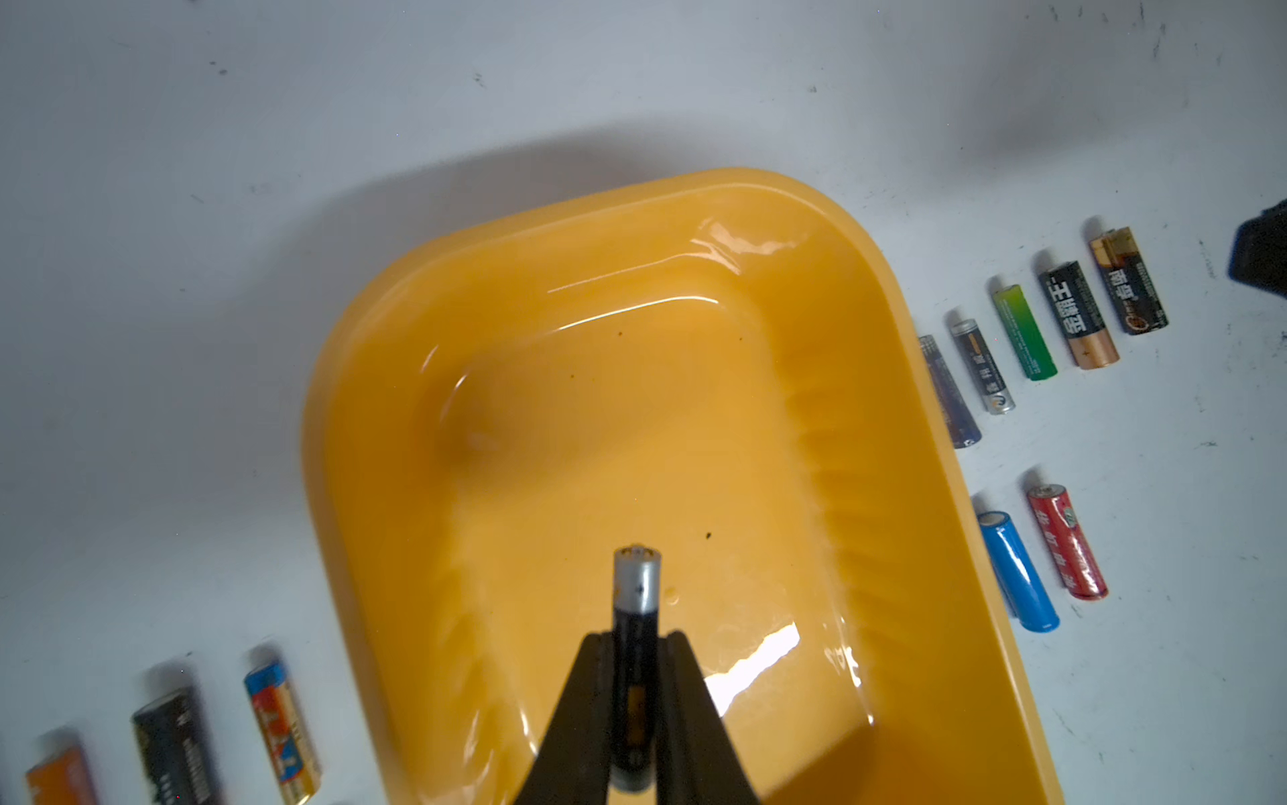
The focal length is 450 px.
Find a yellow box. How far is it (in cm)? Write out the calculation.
Pixel: (731, 180)
Endpoints: (343, 635), (957, 462)
Apparent span = sqrt((957 - 343)^2 + (635 - 462)^2) = 638 px
Actual span: about 16.8 cm
Distance = focal length * actual span / apparent span = 450 * 16.8 / 638 = 11.8 cm
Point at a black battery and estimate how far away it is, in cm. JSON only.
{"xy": [635, 599], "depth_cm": 8.8}
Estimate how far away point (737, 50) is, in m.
0.205
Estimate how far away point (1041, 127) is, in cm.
23.0
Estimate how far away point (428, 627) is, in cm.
13.7
